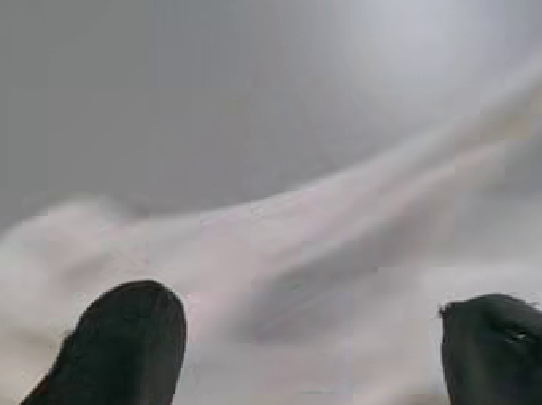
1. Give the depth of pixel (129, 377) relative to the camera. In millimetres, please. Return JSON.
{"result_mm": 72}
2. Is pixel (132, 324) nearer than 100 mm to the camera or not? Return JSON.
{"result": true}
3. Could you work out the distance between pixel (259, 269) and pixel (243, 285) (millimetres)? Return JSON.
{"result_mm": 8}
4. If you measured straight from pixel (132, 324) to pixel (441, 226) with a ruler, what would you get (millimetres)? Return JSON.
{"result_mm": 167}
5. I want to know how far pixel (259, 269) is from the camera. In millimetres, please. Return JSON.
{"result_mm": 222}
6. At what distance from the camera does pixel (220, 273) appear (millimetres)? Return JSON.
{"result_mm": 222}
